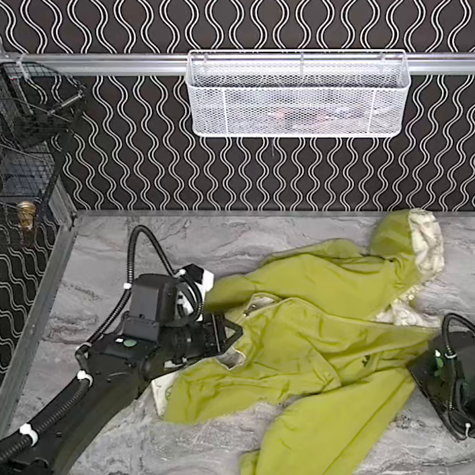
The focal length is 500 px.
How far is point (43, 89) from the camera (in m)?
1.009
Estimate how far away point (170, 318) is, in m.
0.695
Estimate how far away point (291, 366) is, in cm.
93.8
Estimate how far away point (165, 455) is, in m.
0.863
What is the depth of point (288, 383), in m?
0.902
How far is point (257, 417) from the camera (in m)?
0.908
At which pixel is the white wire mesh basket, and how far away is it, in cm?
(358, 99), 95.9 cm
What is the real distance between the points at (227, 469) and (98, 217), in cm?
69.0
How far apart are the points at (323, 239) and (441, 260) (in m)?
0.263
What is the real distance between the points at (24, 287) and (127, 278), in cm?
53.2
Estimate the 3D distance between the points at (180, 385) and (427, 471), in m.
0.456
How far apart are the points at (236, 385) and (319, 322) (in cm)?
20.1
